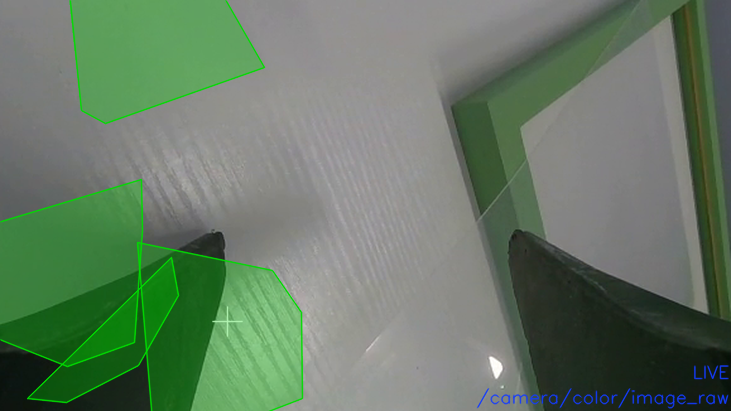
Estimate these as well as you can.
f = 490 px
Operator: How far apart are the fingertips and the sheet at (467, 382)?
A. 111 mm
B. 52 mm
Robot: A.
